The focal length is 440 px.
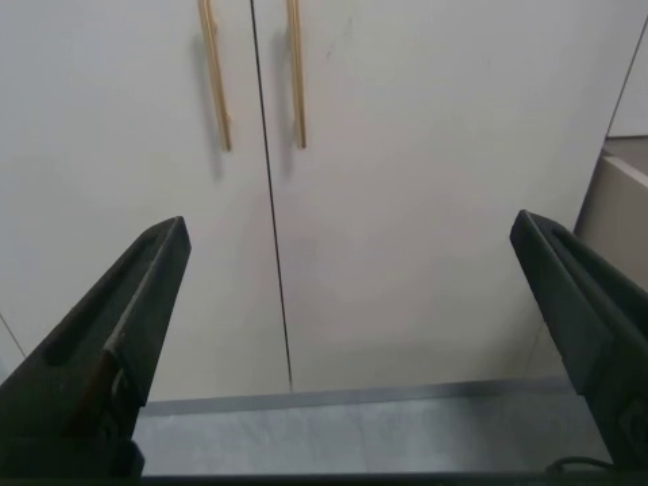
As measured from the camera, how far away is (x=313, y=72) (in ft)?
1.496

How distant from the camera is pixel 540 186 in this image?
0.558m

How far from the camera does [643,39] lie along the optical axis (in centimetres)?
47.1

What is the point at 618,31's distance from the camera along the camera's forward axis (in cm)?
46.4

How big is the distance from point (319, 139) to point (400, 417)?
552 millimetres

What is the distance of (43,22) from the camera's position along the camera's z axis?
410 millimetres

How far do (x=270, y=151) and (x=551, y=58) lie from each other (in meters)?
0.317

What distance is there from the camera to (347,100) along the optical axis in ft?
1.562

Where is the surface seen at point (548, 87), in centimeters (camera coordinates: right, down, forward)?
(24.6, -17.1, 48.8)

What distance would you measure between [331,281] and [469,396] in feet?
1.379

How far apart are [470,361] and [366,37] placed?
0.531m

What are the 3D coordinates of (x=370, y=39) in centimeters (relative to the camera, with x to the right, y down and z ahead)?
(4.6, -20.3, 44.4)

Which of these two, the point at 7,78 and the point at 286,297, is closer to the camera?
the point at 7,78

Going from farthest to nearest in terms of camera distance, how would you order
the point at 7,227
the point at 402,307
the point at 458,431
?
the point at 458,431, the point at 402,307, the point at 7,227

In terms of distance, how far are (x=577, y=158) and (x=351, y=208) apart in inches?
11.07

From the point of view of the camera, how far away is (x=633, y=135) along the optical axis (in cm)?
53.1

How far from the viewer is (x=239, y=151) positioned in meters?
0.496

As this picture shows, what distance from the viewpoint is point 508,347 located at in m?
0.716

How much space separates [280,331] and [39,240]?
1.103ft

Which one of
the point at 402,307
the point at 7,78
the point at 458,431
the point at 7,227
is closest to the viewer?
the point at 7,78

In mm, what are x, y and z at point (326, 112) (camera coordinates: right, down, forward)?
(1, -141, 481)

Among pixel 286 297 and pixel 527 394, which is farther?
pixel 527 394

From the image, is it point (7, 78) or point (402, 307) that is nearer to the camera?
point (7, 78)
